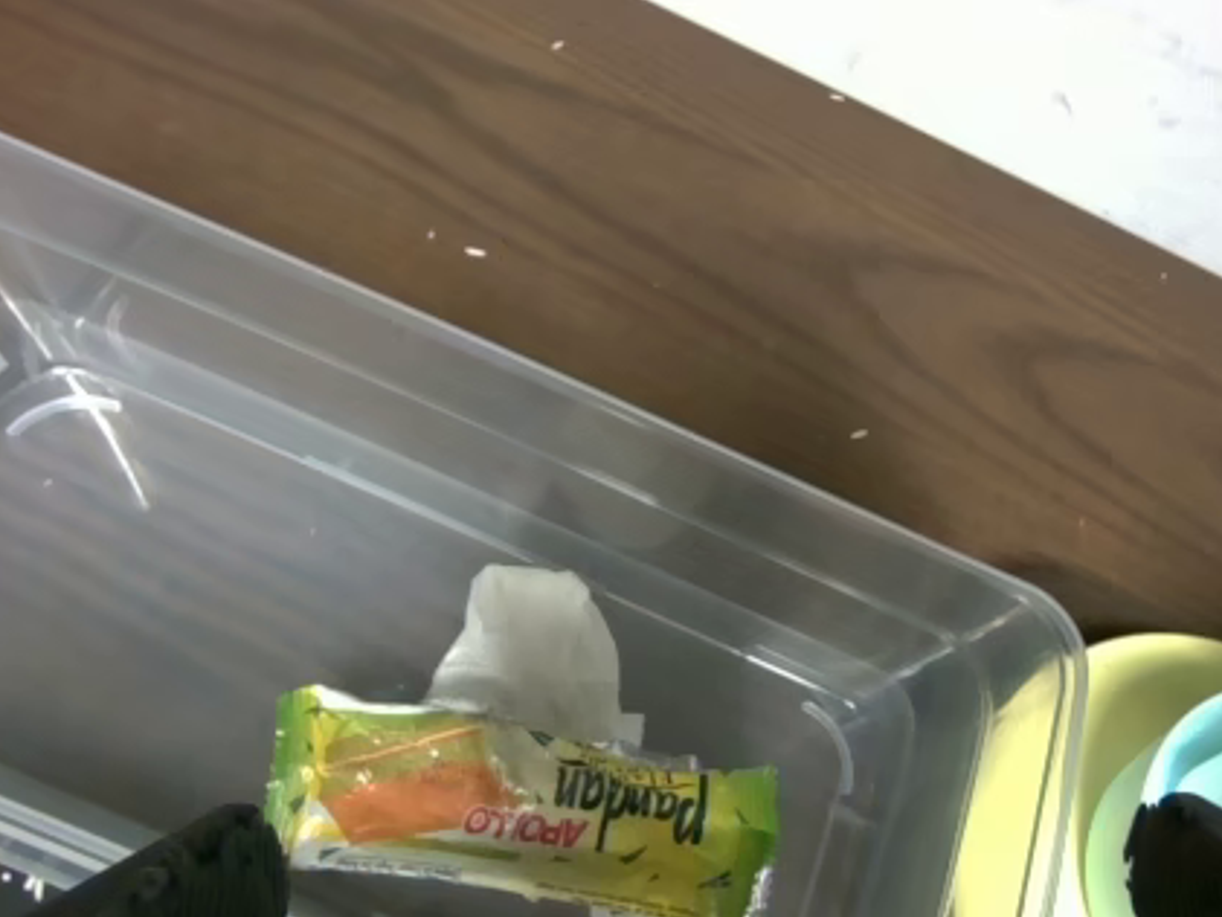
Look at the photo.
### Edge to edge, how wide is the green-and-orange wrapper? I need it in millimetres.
39

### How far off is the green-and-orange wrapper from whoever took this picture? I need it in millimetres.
242

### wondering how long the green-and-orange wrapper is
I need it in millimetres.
130

